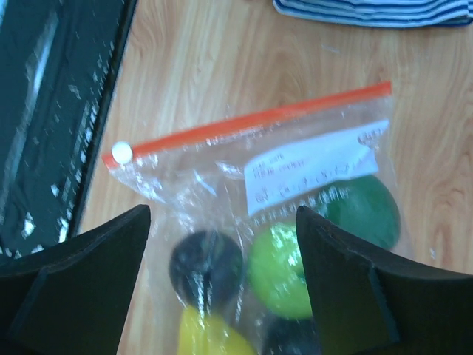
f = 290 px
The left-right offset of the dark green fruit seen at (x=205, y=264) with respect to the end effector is 0.6 inches to the left.
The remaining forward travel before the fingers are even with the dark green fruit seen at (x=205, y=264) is 0.4 inches.
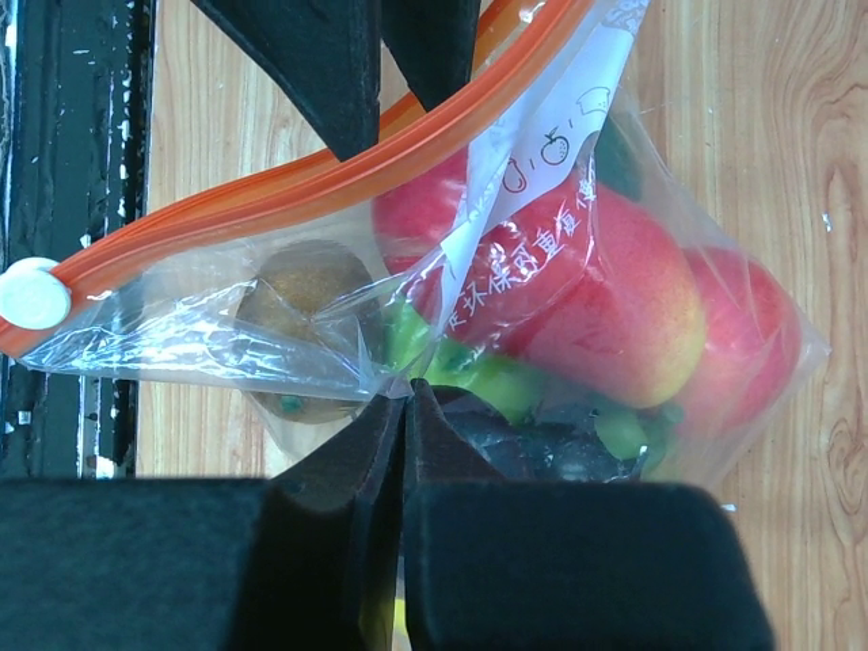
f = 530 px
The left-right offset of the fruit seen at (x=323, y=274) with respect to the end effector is 1.0 inches to the left.
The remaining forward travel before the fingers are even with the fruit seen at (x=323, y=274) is 1.1 inches.
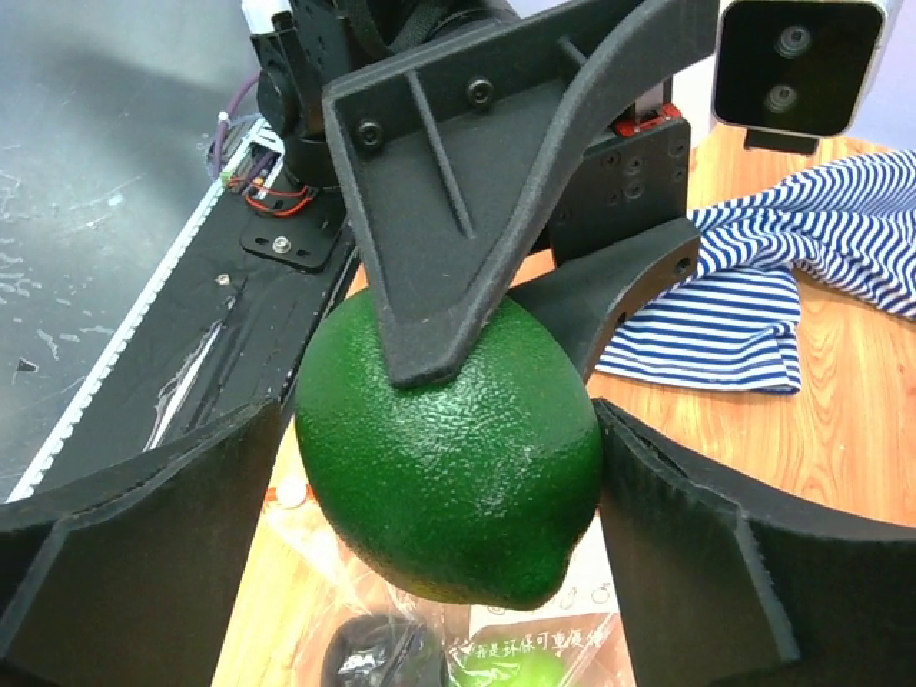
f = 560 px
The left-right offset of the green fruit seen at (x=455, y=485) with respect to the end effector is 0.3 inches to the right.
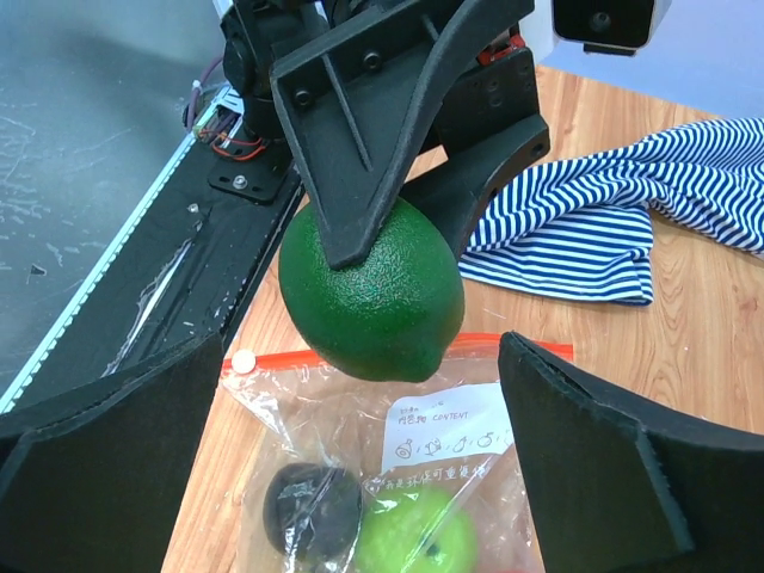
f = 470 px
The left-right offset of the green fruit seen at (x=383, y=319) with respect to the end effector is 0.3 inches to the right.
